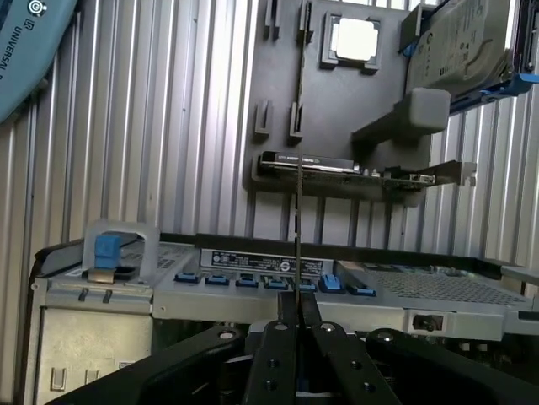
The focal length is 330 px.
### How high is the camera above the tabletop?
Roughly 0.371 meters

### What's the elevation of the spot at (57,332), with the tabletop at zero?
Roughly 0.165 meters

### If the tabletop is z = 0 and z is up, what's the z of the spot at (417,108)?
Roughly 0.147 meters

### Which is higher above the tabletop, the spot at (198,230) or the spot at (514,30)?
The spot at (514,30)

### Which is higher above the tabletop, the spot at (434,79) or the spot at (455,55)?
The spot at (455,55)

